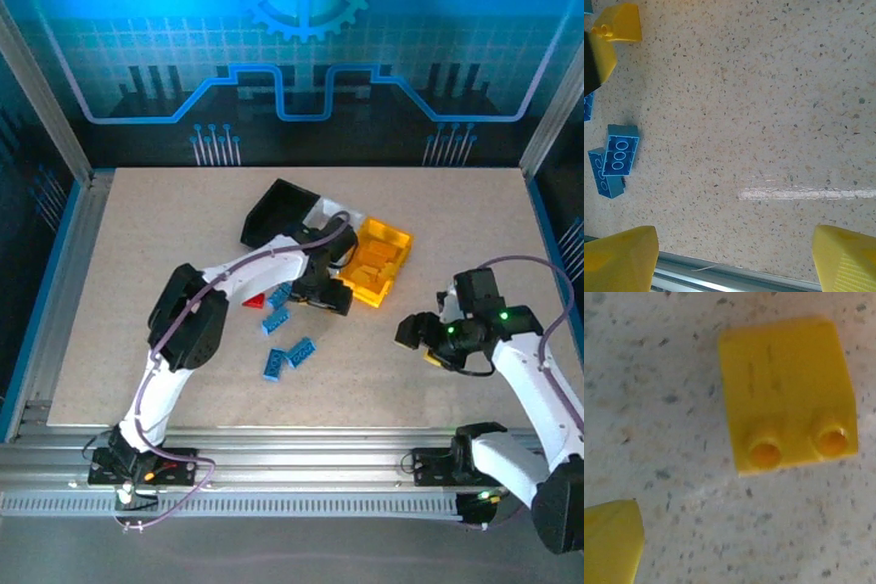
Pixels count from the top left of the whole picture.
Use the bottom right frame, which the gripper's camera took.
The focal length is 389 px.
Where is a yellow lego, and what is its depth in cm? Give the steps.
Location: (785, 394)
Opposite edges: (726, 404), (851, 383)
Apparent size = sqrt((851 - 726)^2 + (404 - 383)^2) = 127 px
True size: about 3.1 cm
Distance from the camera = focal length * true size / apparent size = 389 * 3.1 / 127 = 9.5 cm
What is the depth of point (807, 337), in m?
0.101
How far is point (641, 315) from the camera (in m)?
0.109
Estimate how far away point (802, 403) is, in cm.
9.2
